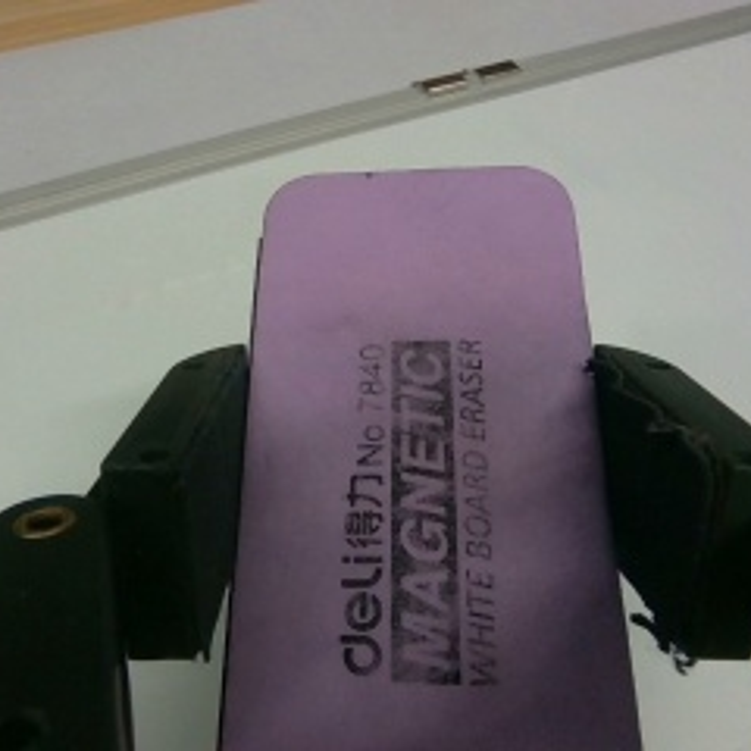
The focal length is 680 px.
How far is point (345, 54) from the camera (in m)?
0.308
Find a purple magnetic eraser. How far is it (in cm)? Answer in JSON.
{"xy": [430, 621], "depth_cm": 7.8}
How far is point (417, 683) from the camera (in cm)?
7.5
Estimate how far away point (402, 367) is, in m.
0.091
